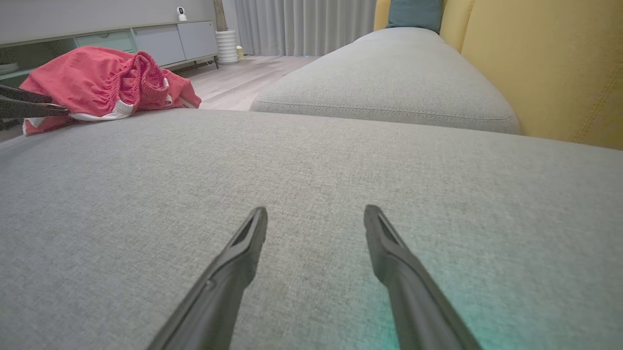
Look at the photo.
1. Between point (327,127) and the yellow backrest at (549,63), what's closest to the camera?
Should be point (327,127).
